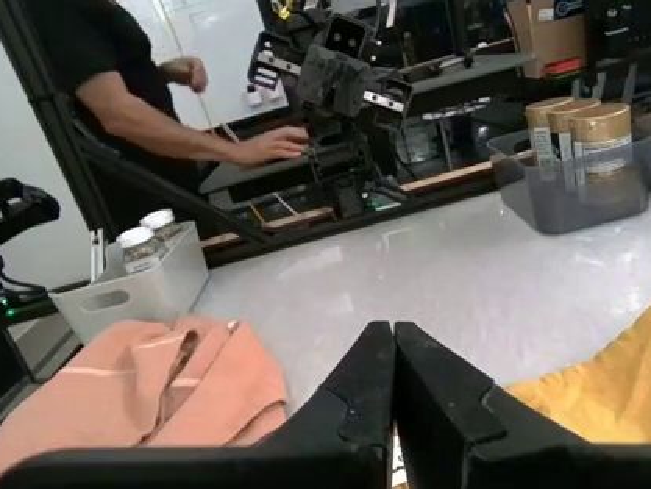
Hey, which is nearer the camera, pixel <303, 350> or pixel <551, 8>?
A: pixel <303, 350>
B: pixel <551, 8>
A
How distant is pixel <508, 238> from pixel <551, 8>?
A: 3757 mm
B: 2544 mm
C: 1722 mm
C
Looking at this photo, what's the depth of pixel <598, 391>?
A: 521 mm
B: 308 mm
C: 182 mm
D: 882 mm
B
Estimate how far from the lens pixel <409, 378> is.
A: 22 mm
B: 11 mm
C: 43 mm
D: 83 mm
D
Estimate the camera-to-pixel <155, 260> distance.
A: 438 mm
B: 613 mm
B
